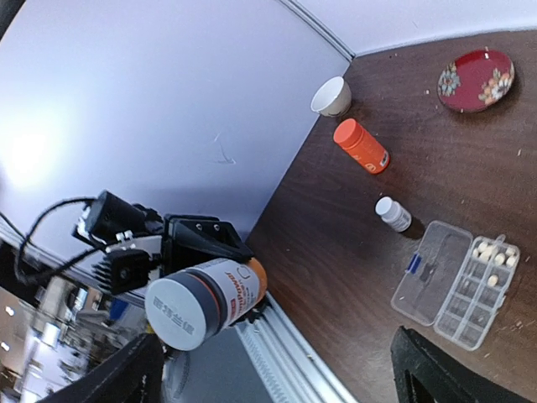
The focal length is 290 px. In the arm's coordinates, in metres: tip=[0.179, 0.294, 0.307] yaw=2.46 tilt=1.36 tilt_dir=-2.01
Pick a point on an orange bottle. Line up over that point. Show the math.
Orange bottle: at (351, 136)
Going straight down, the gripper lands at: (475, 374)
Offset right in the image ≈ -0.009 m
Offset up in the image ≈ 0.376 m
Image right, in the arm's axes = (cos(yaw), sin(yaw)) = (cos(2.46), sin(2.46)) = (-0.777, 0.630)
Image up, in the arm's axes = (-sin(yaw), cos(yaw)) = (-0.630, -0.777)
Move = offset right × image right + offset up × image up = -0.009 × (-0.777, 0.630) + 0.376 × (-0.630, -0.777) = (-0.230, -0.298) m
Target = tip + move = (0.179, 0.294) + (-0.230, -0.298) = (-0.051, -0.004) m
Distance to move = √((-0.230)² + (-0.298)²) = 0.376 m
Lined up before the move (within 0.02 m)? 0.376 ≥ 0.02, so no
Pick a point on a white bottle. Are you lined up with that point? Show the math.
White bottle: at (388, 209)
Going straight down, the gripper lands at: (475, 374)
Offset right in the image ≈ -0.017 m
Offset up in the image ≈ 0.240 m
Image right, in the arm's axes = (cos(yaw), sin(yaw)) = (cos(2.46), sin(2.46)) = (-0.777, 0.630)
Image up, in the arm's axes = (-sin(yaw), cos(yaw)) = (-0.630, -0.777)
Move = offset right × image right + offset up × image up = -0.017 × (-0.777, 0.630) + 0.240 × (-0.630, -0.777) = (-0.138, -0.197) m
Target = tip + move = (0.179, 0.294) + (-0.138, -0.197) = (0.041, 0.097) m
Distance to move = √((-0.138)² + (-0.197)²) = 0.241 m
Lined up (within 0.02 m)? 0.241 ≥ 0.02, so no
